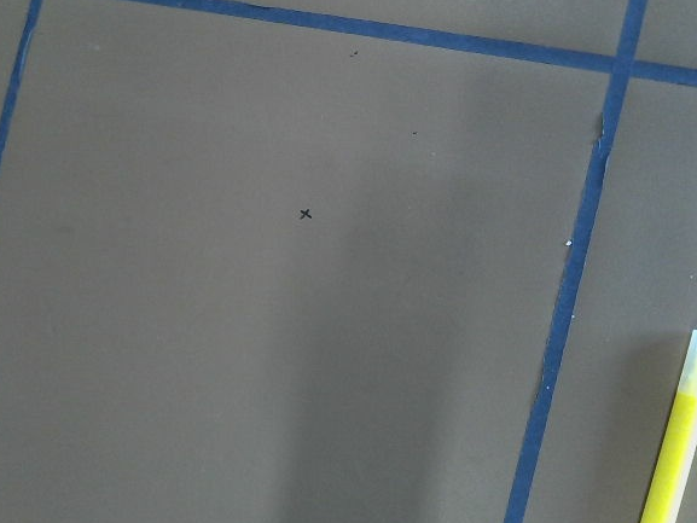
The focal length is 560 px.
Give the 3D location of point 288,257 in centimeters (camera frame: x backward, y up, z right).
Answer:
(-36.0, 0.2, -3.9)

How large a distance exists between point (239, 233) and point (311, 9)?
0.15 m

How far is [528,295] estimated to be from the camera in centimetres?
33.0

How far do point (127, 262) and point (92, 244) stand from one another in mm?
30

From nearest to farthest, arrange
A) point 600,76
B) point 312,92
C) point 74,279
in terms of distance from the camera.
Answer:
point 600,76, point 312,92, point 74,279

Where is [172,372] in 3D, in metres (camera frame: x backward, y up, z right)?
(-0.371, -0.074, -0.117)

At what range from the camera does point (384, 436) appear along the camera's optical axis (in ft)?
1.12

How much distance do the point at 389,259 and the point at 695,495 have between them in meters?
0.22

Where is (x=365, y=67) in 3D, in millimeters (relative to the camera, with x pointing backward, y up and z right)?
(-357, 124, 11)

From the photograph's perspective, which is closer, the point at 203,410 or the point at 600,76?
the point at 600,76

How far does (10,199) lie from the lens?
1.323 feet

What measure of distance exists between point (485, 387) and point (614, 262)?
0.341 ft

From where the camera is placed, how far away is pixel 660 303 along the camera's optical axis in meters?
0.32

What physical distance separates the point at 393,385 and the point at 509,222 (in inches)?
4.78

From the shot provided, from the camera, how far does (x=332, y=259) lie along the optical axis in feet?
1.16

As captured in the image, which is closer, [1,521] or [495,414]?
[495,414]

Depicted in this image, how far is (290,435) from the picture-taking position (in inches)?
13.91

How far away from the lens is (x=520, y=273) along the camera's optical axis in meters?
0.33

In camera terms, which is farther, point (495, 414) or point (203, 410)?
point (203, 410)

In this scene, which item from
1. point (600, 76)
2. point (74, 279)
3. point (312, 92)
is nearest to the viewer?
point (600, 76)

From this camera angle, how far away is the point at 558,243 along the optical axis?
32.8 cm

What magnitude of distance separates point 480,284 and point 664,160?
12.6 cm

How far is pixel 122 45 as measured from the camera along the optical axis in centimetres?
39.2
